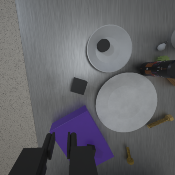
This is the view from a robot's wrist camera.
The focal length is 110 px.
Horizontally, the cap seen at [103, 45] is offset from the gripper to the right.
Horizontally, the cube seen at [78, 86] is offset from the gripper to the right.
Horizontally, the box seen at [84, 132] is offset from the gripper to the right.
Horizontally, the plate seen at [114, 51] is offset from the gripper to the right.
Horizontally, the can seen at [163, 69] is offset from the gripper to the right.
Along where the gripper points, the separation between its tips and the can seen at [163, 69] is 8.6 in.
